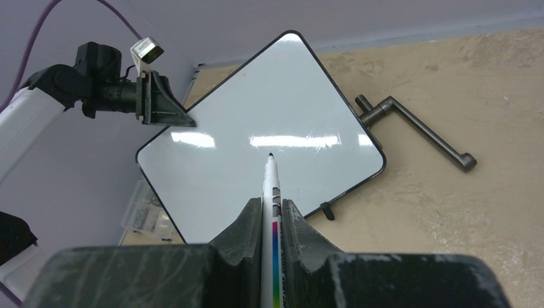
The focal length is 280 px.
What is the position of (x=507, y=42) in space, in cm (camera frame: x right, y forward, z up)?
(40.8, 48.8, 20.5)

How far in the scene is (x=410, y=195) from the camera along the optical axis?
462 mm

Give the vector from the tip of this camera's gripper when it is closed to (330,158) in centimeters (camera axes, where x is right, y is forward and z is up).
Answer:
(9.5, 33.9, 2.6)

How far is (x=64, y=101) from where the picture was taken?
455mm

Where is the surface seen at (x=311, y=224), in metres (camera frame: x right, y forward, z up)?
(0.065, 0.525, -0.125)

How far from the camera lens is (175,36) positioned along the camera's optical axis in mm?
869

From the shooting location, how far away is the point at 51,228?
0.677 meters

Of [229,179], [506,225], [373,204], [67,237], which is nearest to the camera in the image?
[506,225]

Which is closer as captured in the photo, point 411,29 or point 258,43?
point 411,29

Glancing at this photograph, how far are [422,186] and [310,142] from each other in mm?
199

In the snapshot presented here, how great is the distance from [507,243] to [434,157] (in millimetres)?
157

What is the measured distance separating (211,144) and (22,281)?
34.8 cm

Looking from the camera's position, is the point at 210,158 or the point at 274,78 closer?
the point at 274,78

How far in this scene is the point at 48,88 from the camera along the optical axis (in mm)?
437

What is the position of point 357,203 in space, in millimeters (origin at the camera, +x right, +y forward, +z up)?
(144, 499, -81)

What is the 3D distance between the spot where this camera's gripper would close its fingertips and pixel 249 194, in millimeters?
387

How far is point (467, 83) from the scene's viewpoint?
1.614 ft

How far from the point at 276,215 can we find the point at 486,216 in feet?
1.389

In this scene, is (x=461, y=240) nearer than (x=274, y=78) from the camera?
Yes

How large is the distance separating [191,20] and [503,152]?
78.5 centimetres

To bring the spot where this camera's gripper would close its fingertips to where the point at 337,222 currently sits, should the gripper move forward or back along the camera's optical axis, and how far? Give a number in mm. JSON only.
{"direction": "forward", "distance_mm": 354}

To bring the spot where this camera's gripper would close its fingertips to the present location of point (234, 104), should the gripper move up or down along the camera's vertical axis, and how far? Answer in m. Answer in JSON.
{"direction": "up", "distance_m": 0.125}

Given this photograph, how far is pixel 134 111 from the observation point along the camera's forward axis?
1.732ft

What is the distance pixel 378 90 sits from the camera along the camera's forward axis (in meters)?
0.574

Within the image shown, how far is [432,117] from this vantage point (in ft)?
1.633

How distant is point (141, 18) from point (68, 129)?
15.25 inches

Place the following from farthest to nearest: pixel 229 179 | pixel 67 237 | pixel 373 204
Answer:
1. pixel 67 237
2. pixel 229 179
3. pixel 373 204
